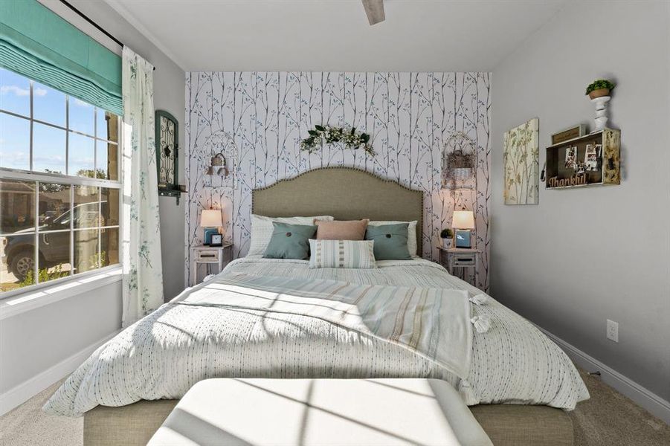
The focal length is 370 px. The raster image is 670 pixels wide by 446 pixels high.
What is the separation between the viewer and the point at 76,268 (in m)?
2.72

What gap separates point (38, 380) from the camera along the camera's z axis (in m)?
2.20

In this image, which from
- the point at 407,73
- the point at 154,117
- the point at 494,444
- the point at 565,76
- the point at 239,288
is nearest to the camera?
the point at 494,444

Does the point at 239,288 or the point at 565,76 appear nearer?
the point at 239,288

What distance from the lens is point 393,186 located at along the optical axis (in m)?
4.17

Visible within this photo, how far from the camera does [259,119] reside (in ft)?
13.9

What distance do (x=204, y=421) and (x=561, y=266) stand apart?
2.85m

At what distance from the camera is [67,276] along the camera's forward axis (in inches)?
103

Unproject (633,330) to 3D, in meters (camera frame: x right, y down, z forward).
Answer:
(1.80, 0.65, 2.21)

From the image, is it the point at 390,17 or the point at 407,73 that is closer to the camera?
the point at 390,17

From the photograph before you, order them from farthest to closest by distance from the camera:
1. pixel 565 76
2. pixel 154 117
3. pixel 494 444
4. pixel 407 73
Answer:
pixel 407 73
pixel 154 117
pixel 565 76
pixel 494 444

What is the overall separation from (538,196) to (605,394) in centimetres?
161

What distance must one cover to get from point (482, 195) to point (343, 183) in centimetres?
161

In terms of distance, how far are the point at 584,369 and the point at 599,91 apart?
1884mm

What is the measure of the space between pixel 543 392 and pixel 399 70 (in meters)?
3.58

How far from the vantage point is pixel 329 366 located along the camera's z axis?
150 centimetres

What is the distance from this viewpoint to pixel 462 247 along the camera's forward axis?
3941mm

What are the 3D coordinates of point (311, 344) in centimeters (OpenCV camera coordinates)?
(-10, 51, 153)

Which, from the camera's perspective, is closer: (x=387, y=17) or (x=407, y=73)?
(x=387, y=17)

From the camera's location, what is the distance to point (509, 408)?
1485 millimetres

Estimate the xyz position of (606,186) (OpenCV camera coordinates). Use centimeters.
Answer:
(179, -24, 242)

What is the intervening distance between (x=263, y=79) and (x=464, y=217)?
2730 mm

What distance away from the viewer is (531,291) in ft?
11.0
